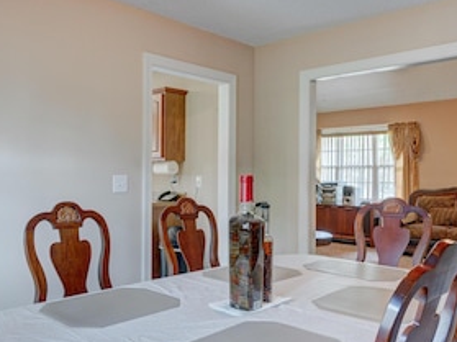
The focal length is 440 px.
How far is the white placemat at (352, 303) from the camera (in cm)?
165.3
